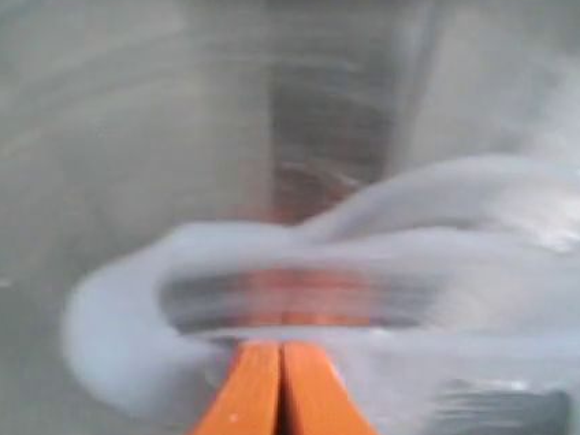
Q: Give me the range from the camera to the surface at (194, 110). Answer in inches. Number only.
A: 4.5
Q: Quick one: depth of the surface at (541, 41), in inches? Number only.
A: 4.2
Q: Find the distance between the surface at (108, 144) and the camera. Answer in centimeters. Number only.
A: 11.6
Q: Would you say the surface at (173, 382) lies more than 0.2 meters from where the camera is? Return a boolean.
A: false
